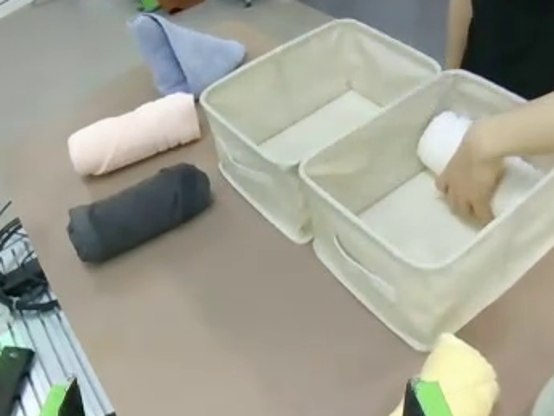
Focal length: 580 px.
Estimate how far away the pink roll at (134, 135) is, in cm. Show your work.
Actual size ≈ 7.6 cm
Endpoints: (126, 114), (143, 157)
Apparent size = √((143 − 126)² + (157 − 114)²) = 46 px
Distance from the camera = focal length × actual size ÷ apparent size = 580 × 7.6 ÷ 46 = 95.8 cm
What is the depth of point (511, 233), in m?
0.566
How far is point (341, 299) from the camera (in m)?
0.690
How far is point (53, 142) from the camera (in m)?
1.063
